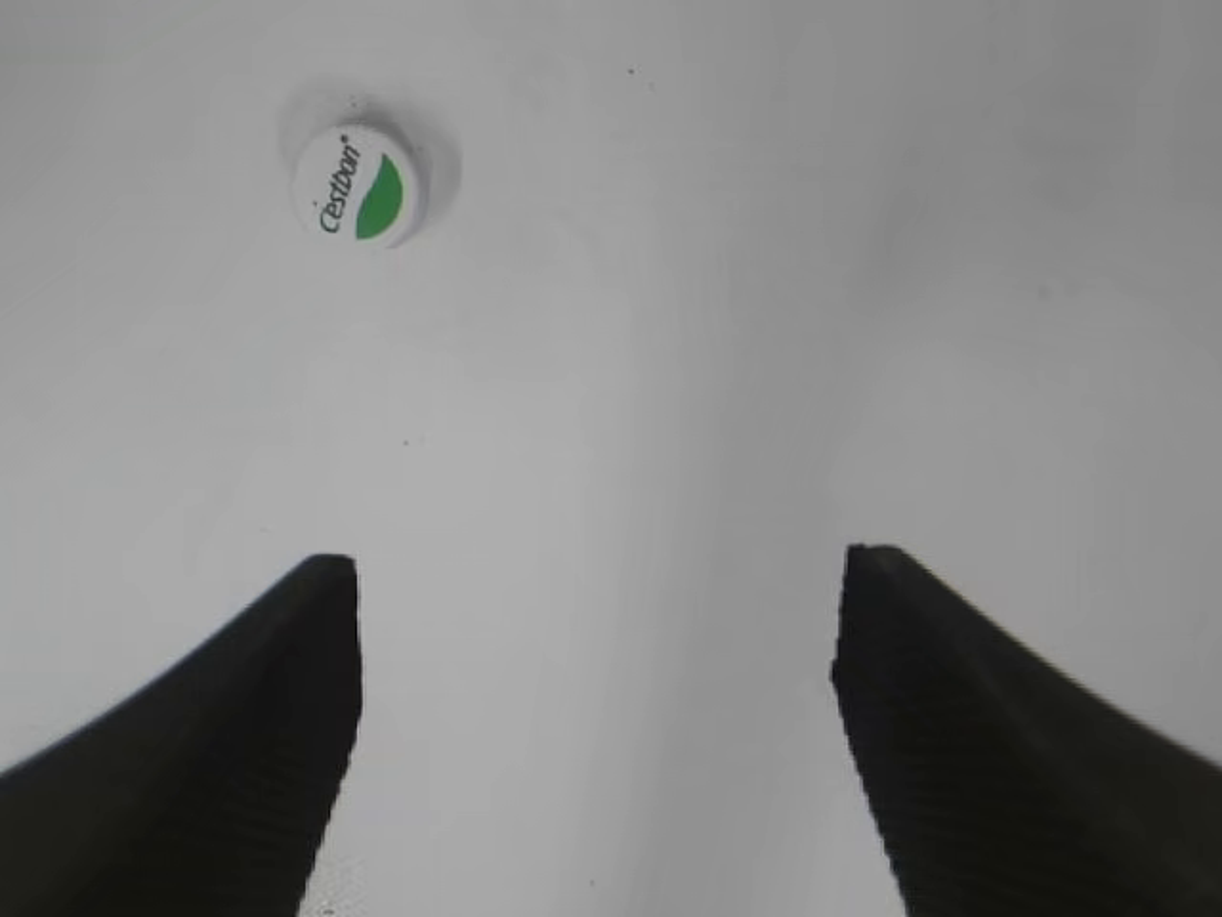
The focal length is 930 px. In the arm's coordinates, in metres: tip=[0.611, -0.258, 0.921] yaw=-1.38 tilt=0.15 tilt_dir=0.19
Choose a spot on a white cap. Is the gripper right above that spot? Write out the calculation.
White cap: pixel (358, 186)
Going straight down, the gripper lands at: (596, 385)
Error right in the picture: about -0.056 m
Error up in the picture: about 0.051 m
Picture right, in the arm's axes = (cos(yaw), sin(yaw)) = (cos(-1.38), sin(-1.38)) = (0.190, -0.982)
Picture up, in the arm's axes = (-sin(yaw), cos(yaw)) = (0.982, 0.190)
Move = error right * picture right + error up * picture up = -0.056 * (0.190, -0.982) + 0.051 * (0.982, 0.190) = (0.039, 0.065) m
Target = tip + move = (0.611, -0.258) + (0.039, 0.065) = (0.650, -0.193) m
Distance to move = sqrt(0.039^2 + 0.065^2) = 0.076 m
Lined up (within 0.02 m)? 0.076 >= 0.02, so no
